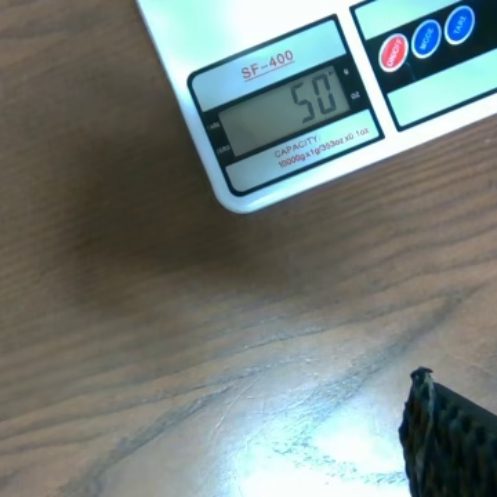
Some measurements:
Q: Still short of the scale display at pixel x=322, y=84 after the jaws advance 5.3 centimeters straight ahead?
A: yes
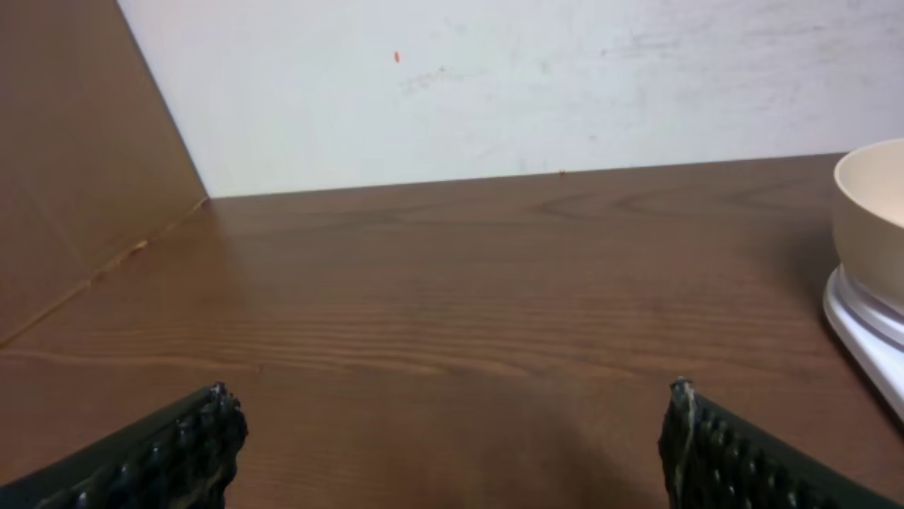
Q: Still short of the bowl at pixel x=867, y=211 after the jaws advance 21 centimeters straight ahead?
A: no
